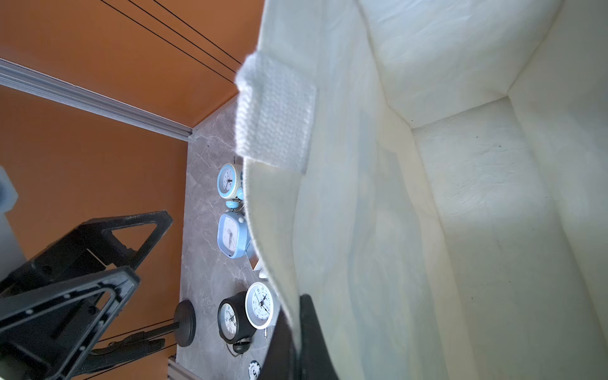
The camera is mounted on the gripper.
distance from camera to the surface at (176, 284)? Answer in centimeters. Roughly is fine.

74 centimeters

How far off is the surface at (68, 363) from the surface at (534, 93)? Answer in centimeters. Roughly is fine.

43 centimeters

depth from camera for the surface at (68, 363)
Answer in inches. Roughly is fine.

5 inches

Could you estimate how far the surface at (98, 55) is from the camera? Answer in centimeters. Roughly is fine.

51 centimeters

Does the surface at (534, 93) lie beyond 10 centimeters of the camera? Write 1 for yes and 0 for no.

1

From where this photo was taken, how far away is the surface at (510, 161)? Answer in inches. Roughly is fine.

10 inches

